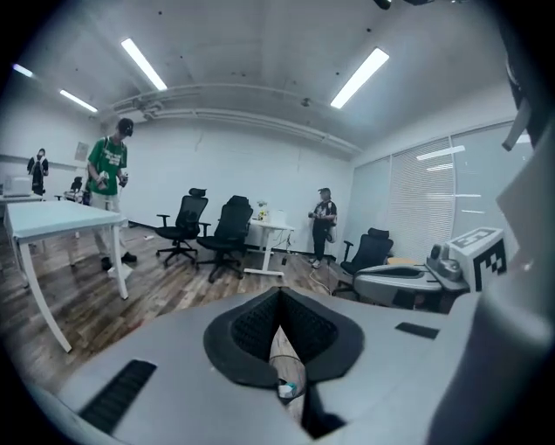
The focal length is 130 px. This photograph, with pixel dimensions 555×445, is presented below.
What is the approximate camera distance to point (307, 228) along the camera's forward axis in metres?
3.019

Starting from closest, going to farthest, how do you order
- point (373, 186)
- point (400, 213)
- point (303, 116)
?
1. point (400, 213)
2. point (373, 186)
3. point (303, 116)

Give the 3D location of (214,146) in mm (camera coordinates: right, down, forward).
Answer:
(-1462, -1756, 2617)

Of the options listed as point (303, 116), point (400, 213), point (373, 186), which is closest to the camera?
point (400, 213)

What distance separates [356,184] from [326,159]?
935mm

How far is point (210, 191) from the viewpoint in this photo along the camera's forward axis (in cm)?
270.9

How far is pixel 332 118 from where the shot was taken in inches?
97.58

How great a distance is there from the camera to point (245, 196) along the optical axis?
9.217 ft

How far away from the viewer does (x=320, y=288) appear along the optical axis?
1723 mm

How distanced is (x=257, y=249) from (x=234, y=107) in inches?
137.94

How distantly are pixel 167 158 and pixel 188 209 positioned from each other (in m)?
1.892

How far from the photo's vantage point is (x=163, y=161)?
2.455 m

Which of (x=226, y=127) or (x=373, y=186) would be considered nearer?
(x=373, y=186)

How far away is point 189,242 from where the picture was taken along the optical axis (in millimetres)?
2428

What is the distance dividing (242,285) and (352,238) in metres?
2.423

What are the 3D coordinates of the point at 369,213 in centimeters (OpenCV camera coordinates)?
(178.1, -16.7, 223.8)

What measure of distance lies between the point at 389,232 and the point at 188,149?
14.405ft

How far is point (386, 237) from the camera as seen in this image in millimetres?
1658

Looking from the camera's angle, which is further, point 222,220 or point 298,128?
point 298,128

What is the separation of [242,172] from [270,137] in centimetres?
106.1

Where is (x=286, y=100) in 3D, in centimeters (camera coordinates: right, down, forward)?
(19.9, -266.2, 226.2)

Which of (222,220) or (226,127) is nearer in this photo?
(222,220)

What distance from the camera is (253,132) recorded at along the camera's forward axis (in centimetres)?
268.7
